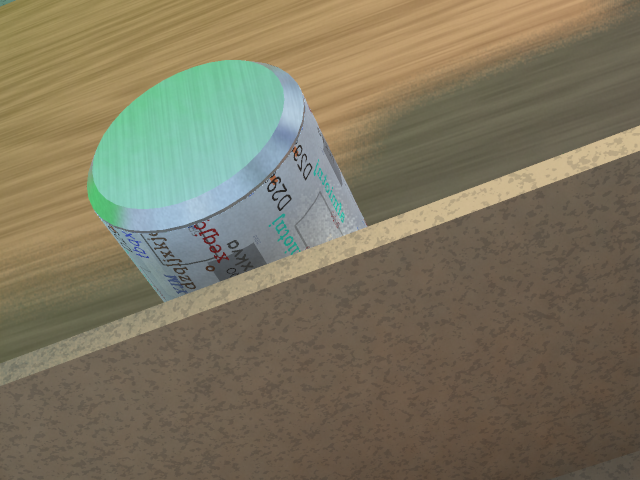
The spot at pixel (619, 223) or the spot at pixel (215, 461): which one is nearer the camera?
spot at pixel (619, 223)
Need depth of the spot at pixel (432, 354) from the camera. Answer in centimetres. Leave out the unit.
24.7
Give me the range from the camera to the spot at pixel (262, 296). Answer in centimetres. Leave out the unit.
22.4
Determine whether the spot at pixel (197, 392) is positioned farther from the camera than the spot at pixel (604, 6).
No
